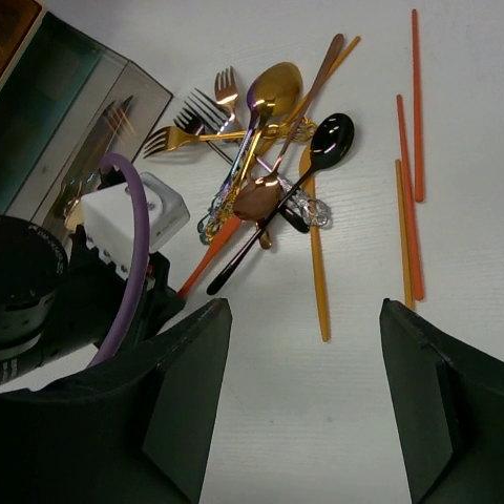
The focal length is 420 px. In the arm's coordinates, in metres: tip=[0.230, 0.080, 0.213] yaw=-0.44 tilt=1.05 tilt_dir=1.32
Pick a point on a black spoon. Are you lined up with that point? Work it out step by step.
Black spoon: at (329, 140)
Going straight down, the gripper lands at: (386, 314)
Gap right in the picture ≈ -0.043 m
Gap up in the picture ≈ 0.155 m
Picture right, in the arm's axes = (cos(yaw), sin(yaw)) = (cos(-0.44), sin(-0.44)) = (0.905, -0.426)
Picture up, in the arm's axes = (-sin(yaw), cos(yaw)) = (0.426, 0.905)
Move = gap right · picture right + gap up · picture up = -0.043 · (0.905, -0.426) + 0.155 · (0.426, 0.905) = (0.027, 0.159) m
Target = tip + move = (0.230, 0.080) + (0.027, 0.159) = (0.257, 0.239) m
Length of the move = √(0.027² + 0.159²) = 0.161 m
Lined up (within 0.02 m)? 0.161 ≥ 0.02, so no
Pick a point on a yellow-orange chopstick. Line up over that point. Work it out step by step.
Yellow-orange chopstick: at (316, 268)
Going straight down, the gripper lands at: (386, 314)
Gap right in the picture ≈ -0.062 m
Gap up in the picture ≈ 0.042 m
Picture right, in the arm's axes = (cos(yaw), sin(yaw)) = (cos(-0.44), sin(-0.44)) = (0.905, -0.426)
Picture up, in the arm's axes = (-sin(yaw), cos(yaw)) = (0.426, 0.905)
Move = gap right · picture right + gap up · picture up = -0.062 · (0.905, -0.426) + 0.042 · (0.426, 0.905) = (-0.038, 0.064) m
Target = tip + move = (0.230, 0.080) + (-0.038, 0.064) = (0.192, 0.144) m
Length of the move = √((-0.038)² + 0.064²) = 0.074 m
Lined up already (within 0.02 m)? 0.074 ≥ 0.02, so no
